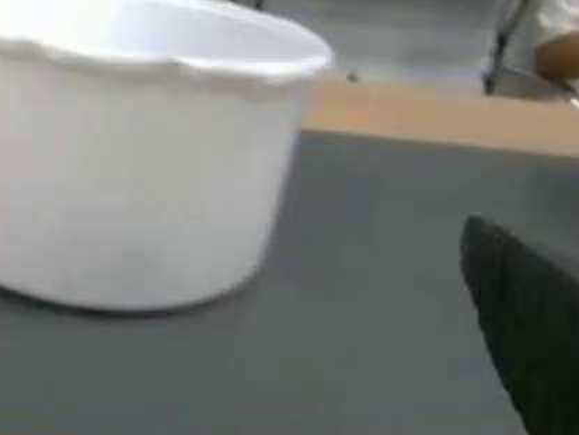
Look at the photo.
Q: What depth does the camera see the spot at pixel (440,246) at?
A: 486 millimetres
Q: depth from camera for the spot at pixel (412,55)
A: 3520 millimetres
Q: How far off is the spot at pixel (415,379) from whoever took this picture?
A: 339 millimetres
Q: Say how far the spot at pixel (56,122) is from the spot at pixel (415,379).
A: 189 millimetres
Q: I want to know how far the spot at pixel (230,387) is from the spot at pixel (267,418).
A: 20 millimetres
